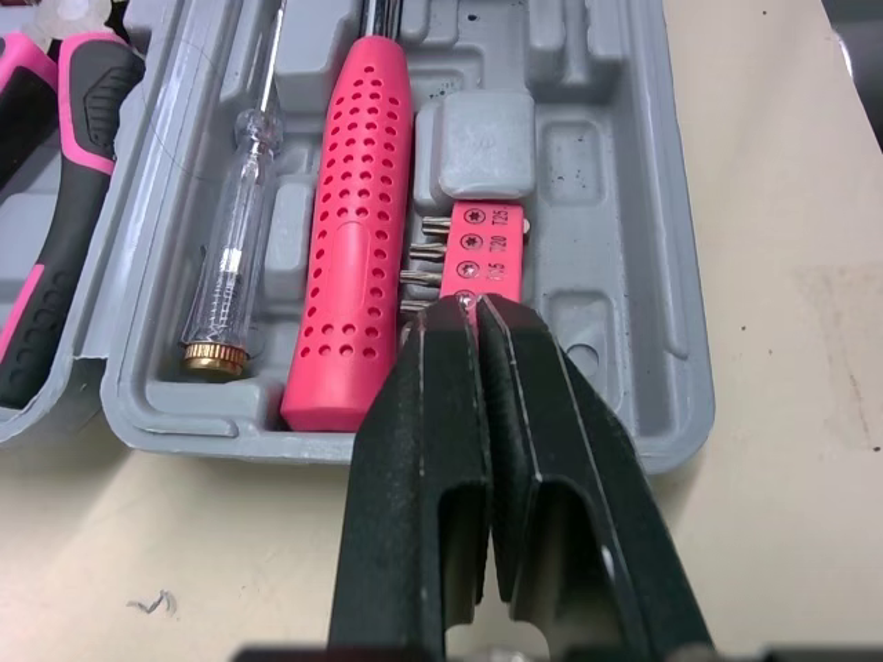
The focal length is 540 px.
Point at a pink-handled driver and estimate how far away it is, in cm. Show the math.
Position in the image: (345, 248)
Edges: (312, 229), (404, 243)
Size in the image = √((404 − 312)² + (243 − 229)²) = 93 px
Physical size ≈ 2.1 cm
Depth = focal length × physical size / size in the image = 540 × 2.1 / 93 = 12.2 cm
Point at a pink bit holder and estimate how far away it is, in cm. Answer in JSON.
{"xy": [483, 240], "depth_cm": 11.6}
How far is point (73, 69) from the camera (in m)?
0.135
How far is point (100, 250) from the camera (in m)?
0.118
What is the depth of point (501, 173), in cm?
11.8
